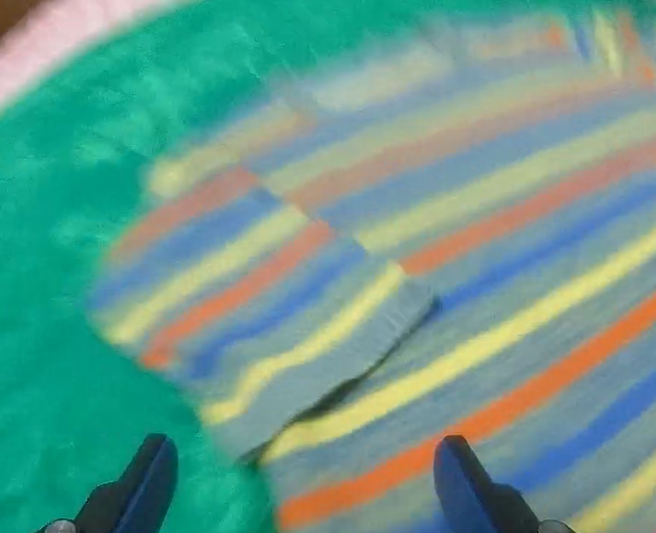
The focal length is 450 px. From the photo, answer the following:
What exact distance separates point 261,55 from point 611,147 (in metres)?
0.360

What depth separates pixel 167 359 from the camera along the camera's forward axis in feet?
0.693

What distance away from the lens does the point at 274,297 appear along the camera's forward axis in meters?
0.218

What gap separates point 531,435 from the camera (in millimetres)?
152

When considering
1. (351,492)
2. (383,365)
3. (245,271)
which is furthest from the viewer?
(245,271)

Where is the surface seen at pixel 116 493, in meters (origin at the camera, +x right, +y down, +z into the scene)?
(-0.045, 0.047, 0.078)

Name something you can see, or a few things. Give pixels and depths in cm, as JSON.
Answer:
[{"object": "green blanket", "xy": [17, 354], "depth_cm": 25.4}, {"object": "small striped sweater", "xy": [559, 296], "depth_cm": 18.8}]

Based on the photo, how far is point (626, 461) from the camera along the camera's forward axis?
13.3cm

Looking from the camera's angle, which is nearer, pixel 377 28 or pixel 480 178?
pixel 480 178

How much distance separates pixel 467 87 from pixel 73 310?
32.9 cm

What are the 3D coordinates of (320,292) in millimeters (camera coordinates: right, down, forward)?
(-4, 12, 211)

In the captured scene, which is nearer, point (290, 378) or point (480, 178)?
point (290, 378)

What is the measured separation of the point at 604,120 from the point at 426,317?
0.212 m

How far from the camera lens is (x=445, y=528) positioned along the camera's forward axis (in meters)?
0.138

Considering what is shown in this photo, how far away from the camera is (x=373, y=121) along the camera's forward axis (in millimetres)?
311

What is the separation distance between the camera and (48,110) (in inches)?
23.14

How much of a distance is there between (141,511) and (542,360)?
16.1 cm

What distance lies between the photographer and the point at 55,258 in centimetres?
30.7
